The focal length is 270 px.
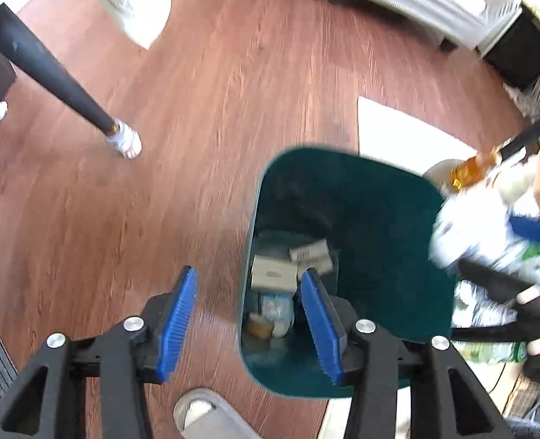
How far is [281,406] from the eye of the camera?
0.424 m

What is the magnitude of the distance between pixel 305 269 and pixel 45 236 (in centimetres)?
53.7

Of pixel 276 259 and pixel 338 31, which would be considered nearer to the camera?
pixel 276 259

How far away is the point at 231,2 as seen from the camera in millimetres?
679

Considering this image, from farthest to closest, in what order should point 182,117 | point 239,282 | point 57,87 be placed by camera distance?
point 182,117
point 239,282
point 57,87

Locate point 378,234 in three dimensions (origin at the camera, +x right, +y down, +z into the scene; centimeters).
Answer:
(16.6, 2.4, 38.7)

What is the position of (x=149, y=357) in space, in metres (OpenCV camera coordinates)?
(-0.034, 0.041, 0.066)

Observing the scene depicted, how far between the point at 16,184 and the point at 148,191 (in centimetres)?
37.1

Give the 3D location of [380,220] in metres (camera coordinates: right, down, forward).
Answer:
(0.162, 0.003, 0.368)

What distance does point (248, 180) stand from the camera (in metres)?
0.524

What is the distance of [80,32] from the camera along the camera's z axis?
0.558m

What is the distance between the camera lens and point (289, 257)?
49.5 cm

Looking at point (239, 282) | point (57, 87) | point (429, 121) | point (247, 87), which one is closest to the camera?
point (57, 87)

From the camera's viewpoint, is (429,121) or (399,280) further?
(429,121)

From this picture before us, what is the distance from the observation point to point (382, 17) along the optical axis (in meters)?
0.813

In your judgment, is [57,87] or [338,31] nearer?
[57,87]

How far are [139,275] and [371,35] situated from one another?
1023mm

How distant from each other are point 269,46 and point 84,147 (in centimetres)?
55.5

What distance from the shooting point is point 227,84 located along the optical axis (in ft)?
1.894

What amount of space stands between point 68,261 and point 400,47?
3.930 feet

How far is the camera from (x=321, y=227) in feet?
1.523

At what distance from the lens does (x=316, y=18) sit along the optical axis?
717 mm

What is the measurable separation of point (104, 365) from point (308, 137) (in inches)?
22.80
